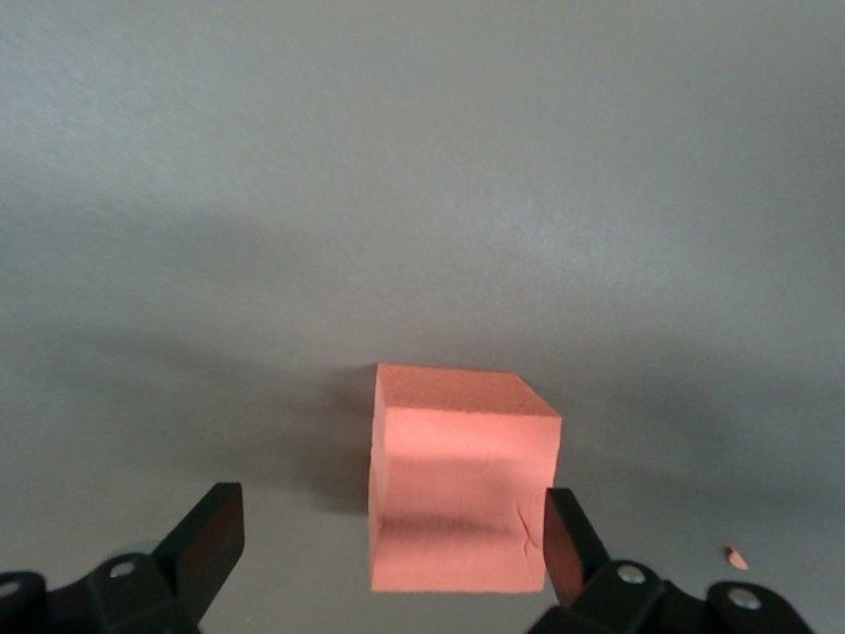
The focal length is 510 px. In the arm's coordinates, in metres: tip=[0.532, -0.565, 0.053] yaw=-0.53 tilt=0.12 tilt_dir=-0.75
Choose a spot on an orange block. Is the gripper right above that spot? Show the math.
Orange block: pixel (461, 482)
Spot straight below the gripper: (394, 516)
Error right in the picture ≈ 0.022 m
Error up in the picture ≈ 0.013 m
Picture right, in the arm's axes = (cos(yaw), sin(yaw)) = (cos(-0.53), sin(-0.53)) = (0.863, -0.506)
Picture up, in the arm's axes = (-sin(yaw), cos(yaw)) = (0.506, 0.863)
Move = error right × picture right + error up × picture up = 0.022 × (0.863, -0.506) + 0.013 × (0.506, 0.863) = (0.026, 0.000) m
Goal = tip + move = (0.532, -0.565) + (0.026, 0.000) = (0.558, -0.565) m
Distance to move = √(0.026² + 0.000²) = 0.026 m
Lined up (within 0.02 m)? 0.026 ≥ 0.02, so no
